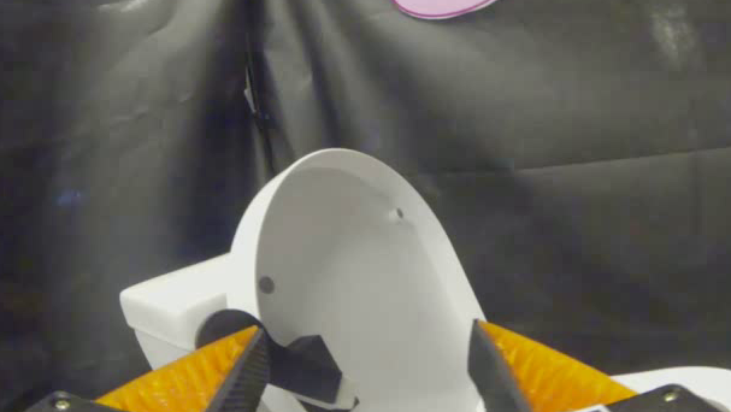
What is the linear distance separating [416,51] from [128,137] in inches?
21.11

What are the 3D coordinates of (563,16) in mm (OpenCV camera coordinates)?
(329, -356, 524)

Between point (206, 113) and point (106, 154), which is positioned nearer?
point (106, 154)

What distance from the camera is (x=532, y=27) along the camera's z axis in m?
0.560

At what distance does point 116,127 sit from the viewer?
1.665 ft

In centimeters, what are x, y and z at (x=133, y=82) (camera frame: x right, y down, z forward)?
(-37.5, -22.1, 52.6)

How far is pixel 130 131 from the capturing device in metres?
0.521

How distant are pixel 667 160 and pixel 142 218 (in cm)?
81.4

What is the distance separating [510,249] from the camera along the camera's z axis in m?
0.677

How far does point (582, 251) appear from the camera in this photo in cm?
60.0

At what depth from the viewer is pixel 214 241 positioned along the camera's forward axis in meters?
0.602

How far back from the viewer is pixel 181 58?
0.578 meters

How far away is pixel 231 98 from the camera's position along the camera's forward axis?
0.666m

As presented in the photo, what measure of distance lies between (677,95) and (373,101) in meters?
0.567

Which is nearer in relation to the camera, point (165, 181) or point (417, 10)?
point (165, 181)

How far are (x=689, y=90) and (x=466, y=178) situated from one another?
440mm

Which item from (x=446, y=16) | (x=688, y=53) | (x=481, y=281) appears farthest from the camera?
(x=481, y=281)

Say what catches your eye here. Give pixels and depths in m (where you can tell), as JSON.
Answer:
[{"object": "black cloth wall", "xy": [47, 95], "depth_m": 0.441}, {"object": "white tank", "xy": [172, 310]}]
